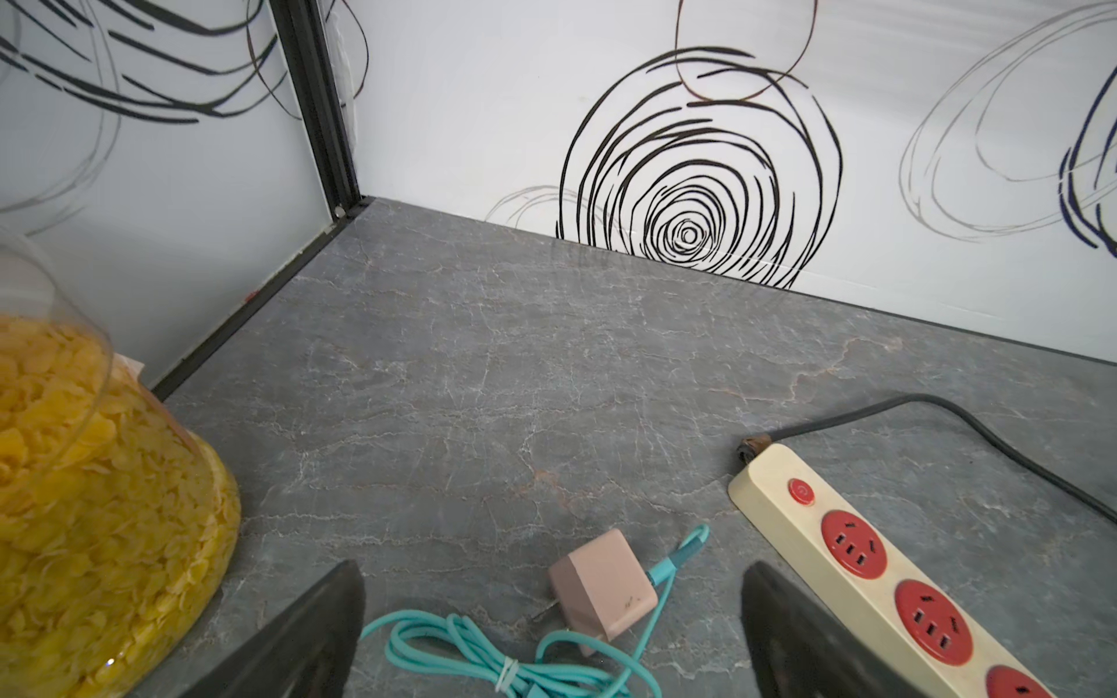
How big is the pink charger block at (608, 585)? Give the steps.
Physical span ≈ 4.6 cm
Endpoints: (562, 612), (641, 567)
Apparent span = √((641 - 562)² + (612 - 567)²) = 91 px
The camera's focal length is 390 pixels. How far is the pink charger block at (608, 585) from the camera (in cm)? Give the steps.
Distance from the camera = focal length × physical span / apparent span = 390 × 4.6 / 91 = 19.7 cm
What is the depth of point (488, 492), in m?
0.255
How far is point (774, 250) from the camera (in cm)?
47.7
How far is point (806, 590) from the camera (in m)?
0.241
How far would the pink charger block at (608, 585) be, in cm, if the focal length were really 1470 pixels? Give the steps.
Distance from the camera = focal length × physical span / apparent span = 1470 × 4.6 / 91 = 74.3 cm
